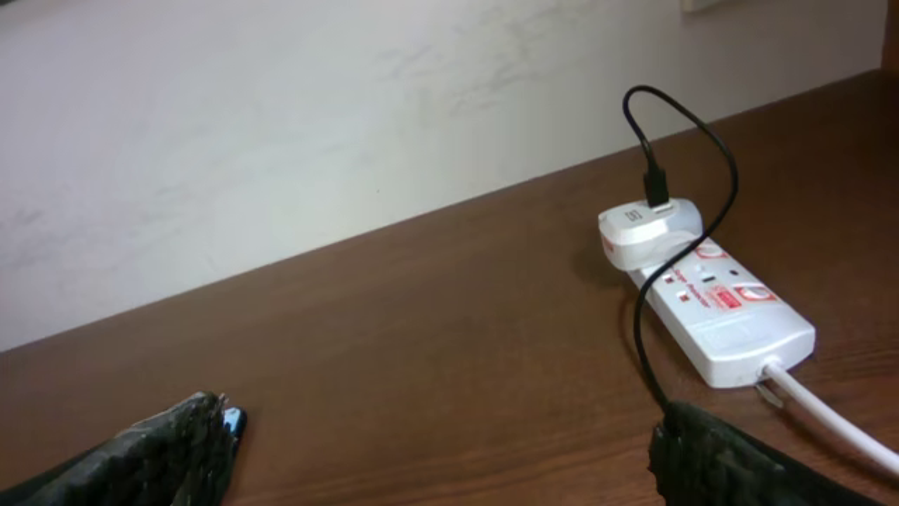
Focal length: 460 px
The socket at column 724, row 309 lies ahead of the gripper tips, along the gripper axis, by 17 cm.
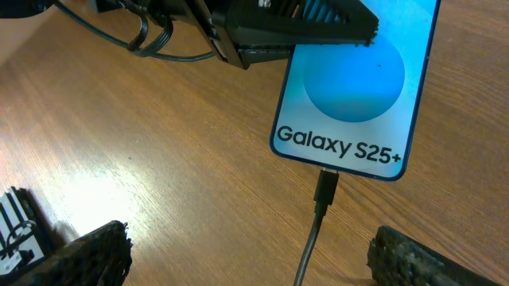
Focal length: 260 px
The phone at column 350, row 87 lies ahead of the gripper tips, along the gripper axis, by 7 cm.
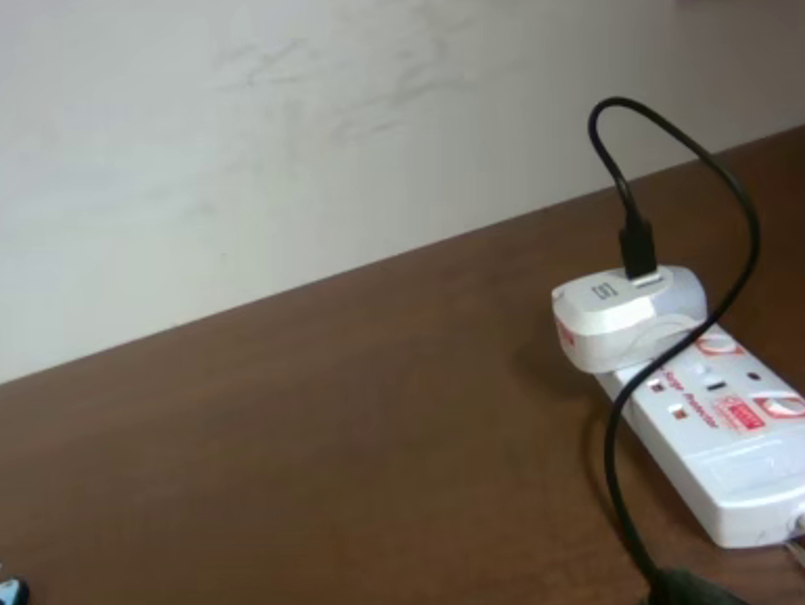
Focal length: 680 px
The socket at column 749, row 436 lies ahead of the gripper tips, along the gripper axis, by 17 cm.
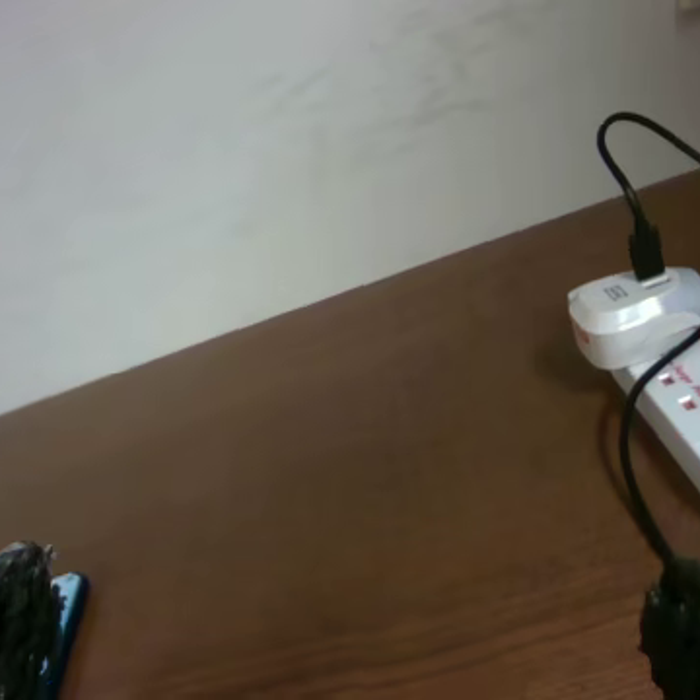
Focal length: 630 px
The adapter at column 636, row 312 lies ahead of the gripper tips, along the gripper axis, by 24 cm.
